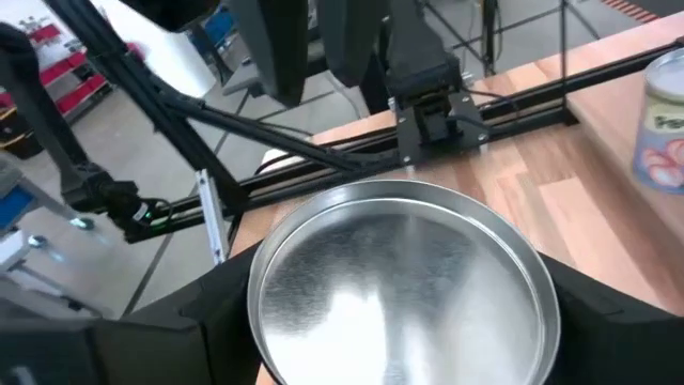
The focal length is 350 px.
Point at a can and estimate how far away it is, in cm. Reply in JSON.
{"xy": [658, 150], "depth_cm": 28.3}
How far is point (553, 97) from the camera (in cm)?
49.2
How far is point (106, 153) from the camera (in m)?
3.52
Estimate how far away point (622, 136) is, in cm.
35.8
